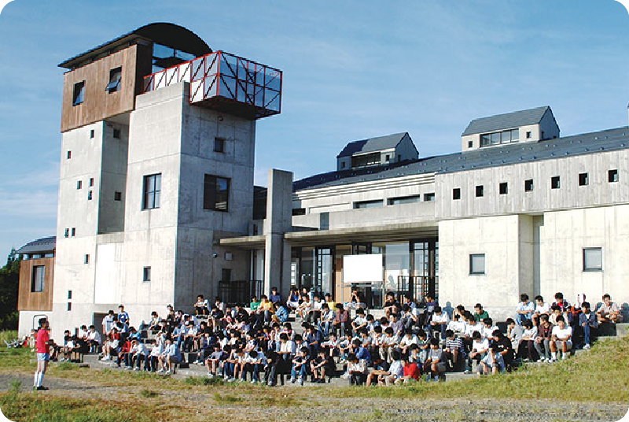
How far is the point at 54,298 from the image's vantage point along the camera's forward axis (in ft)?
109

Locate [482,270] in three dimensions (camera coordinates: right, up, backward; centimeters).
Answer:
(490, -173, -2106)

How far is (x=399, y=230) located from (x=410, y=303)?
13.2 feet

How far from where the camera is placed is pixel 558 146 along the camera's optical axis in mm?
26984

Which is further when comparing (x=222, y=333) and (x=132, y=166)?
(x=132, y=166)

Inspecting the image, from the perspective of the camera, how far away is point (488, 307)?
811 inches

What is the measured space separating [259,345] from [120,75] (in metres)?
17.3

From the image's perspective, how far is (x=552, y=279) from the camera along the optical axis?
19750 mm

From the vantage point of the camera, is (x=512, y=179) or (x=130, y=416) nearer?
(x=130, y=416)

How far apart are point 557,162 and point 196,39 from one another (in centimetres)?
1827

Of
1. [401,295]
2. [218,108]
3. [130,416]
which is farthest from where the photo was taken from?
[218,108]

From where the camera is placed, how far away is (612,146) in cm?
2086

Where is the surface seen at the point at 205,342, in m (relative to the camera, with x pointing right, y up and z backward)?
(-3.23, -3.88, -21.42)

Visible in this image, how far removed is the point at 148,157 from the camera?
29.8m

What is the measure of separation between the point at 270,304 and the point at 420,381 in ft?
28.1

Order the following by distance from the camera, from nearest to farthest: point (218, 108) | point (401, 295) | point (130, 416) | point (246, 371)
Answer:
point (130, 416)
point (246, 371)
point (401, 295)
point (218, 108)

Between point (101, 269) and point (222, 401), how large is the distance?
18.1 metres

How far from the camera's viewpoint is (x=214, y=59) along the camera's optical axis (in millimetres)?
27875

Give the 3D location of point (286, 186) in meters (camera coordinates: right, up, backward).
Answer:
(-1.05, 0.93, -27.19)

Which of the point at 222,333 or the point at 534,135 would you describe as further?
the point at 534,135

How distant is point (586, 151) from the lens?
67.9ft

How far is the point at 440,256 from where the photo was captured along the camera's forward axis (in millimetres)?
21922

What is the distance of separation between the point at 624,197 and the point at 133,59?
20704 millimetres
